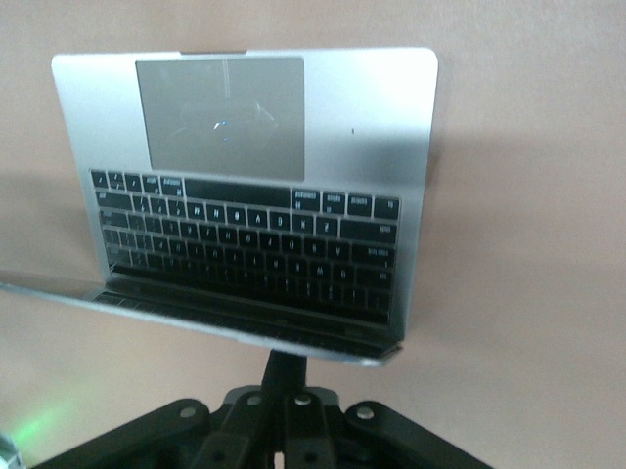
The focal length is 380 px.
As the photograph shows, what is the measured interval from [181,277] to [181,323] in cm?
5.0

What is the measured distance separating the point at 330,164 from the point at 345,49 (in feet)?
0.244

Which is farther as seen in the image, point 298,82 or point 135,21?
point 135,21

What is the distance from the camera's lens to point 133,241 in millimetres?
349

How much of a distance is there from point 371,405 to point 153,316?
0.844ft

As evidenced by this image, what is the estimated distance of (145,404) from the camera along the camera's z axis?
448 mm

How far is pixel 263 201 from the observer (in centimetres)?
29.1

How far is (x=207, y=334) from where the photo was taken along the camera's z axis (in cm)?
37.3

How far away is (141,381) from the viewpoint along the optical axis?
43.4 cm

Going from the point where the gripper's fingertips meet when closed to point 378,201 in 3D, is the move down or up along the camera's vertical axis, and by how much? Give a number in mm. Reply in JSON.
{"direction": "up", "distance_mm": 84}

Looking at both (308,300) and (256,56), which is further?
(308,300)

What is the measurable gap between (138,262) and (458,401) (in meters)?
0.311

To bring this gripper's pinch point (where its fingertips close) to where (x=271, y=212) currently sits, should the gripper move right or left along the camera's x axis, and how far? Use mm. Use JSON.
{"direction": "left", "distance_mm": 23}

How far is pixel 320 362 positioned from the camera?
34.3 centimetres

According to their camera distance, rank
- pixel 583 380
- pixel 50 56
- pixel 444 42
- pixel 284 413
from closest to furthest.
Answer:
1. pixel 284 413
2. pixel 444 42
3. pixel 583 380
4. pixel 50 56

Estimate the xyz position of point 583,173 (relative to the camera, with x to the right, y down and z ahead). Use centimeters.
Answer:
(16.3, -3.8, 22.8)

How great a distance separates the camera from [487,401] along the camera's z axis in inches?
12.00

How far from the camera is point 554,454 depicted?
0.304 metres

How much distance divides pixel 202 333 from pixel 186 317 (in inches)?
2.45

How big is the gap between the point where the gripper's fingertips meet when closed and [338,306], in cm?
14.2

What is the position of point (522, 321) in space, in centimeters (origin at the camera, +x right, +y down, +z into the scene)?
(15.0, 6.2, 27.3)

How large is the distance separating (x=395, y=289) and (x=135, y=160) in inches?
9.35

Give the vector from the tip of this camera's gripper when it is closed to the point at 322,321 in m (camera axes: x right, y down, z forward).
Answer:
(0.016, 0.011, 0.149)

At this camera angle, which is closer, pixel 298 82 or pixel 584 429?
pixel 298 82

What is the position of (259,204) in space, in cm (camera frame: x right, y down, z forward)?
(-4.3, -2.4, 29.3)

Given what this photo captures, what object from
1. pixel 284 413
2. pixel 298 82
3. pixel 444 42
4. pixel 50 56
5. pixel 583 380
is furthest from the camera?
pixel 50 56

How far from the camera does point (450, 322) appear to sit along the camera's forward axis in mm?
290
